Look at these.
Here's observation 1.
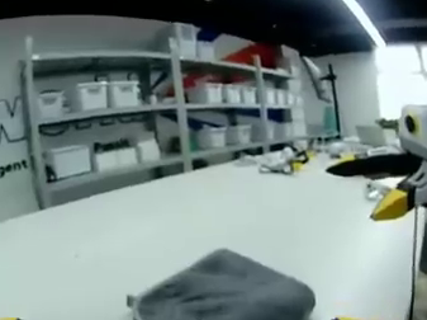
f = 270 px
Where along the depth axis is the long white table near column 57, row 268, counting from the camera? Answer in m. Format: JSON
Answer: {"value_m": 0.47}
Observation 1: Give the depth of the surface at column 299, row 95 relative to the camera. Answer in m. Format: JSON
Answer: {"value_m": 5.23}
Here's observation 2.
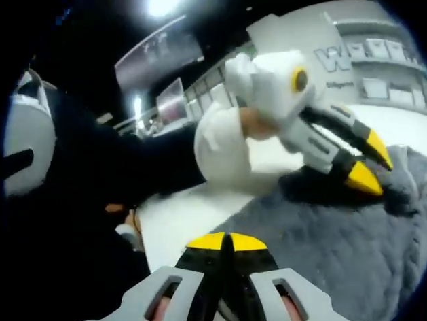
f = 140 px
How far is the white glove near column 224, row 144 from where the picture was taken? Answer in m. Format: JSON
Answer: {"value_m": 0.19}
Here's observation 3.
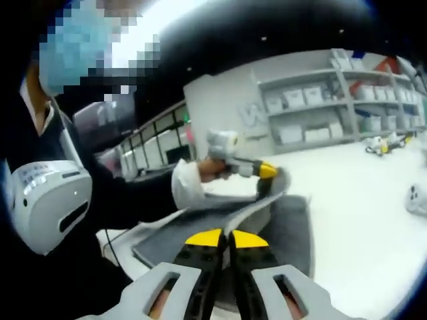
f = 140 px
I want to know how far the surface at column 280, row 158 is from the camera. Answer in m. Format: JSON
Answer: {"value_m": 0.98}
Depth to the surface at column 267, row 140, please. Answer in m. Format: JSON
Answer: {"value_m": 2.73}
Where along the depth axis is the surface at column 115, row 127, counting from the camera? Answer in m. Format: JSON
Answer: {"value_m": 0.73}
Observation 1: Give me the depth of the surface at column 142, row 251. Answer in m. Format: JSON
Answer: {"value_m": 0.54}
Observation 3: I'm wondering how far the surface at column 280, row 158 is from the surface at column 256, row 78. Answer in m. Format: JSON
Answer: {"value_m": 2.37}
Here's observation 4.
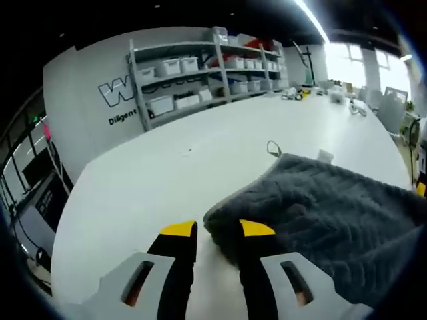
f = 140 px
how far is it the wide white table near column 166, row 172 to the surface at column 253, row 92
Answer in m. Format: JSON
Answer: {"value_m": 3.28}
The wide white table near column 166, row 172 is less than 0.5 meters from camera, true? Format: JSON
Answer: {"value": true}
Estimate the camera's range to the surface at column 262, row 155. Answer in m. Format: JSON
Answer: {"value_m": 0.31}
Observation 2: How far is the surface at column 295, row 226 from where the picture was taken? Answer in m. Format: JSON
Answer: {"value_m": 0.12}
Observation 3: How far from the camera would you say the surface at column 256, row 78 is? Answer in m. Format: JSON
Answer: {"value_m": 2.50}
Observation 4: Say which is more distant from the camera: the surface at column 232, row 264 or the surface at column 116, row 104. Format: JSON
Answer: {"value": "surface at column 116, row 104"}
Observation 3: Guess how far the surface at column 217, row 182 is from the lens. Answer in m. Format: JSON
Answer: {"value_m": 0.76}
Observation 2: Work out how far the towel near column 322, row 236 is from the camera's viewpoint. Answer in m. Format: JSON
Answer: {"value_m": 0.09}
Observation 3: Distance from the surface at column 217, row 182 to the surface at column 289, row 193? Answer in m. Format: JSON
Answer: {"value_m": 0.42}
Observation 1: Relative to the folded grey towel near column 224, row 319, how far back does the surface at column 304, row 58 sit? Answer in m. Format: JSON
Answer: {"value_m": 1.82}
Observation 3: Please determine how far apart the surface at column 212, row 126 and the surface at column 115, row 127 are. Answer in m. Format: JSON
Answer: {"value_m": 2.40}
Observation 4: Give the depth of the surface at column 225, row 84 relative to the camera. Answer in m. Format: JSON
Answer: {"value_m": 2.43}
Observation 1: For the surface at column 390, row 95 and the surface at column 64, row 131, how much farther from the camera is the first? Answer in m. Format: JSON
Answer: {"value_m": 2.07}
